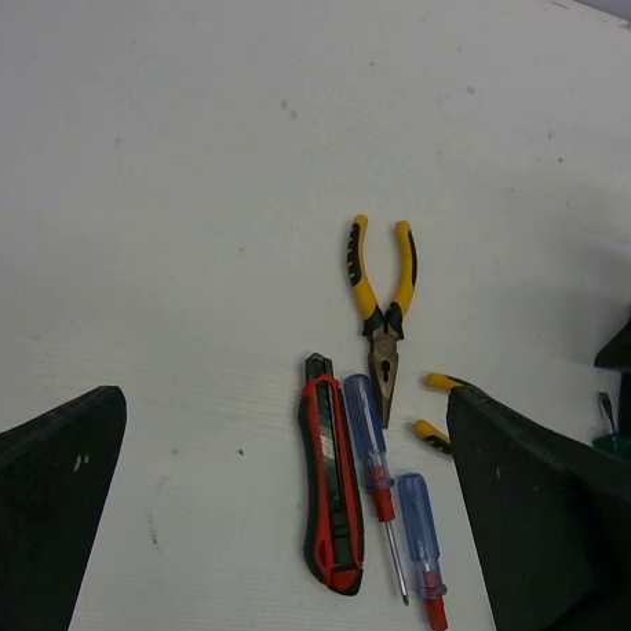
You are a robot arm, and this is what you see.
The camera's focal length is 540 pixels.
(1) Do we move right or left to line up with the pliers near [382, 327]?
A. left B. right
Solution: B
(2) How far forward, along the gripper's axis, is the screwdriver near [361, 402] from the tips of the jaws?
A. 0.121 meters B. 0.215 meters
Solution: A
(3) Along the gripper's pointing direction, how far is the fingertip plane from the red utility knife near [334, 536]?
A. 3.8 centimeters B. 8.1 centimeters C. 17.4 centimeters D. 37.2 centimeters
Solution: A
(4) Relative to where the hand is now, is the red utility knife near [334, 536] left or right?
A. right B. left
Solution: A
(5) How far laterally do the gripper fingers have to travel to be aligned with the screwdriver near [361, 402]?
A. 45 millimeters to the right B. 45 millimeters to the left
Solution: A
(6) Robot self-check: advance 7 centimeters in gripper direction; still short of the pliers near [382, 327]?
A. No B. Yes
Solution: B
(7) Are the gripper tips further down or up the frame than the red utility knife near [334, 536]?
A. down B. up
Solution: B
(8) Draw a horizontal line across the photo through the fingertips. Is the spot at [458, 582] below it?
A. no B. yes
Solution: B
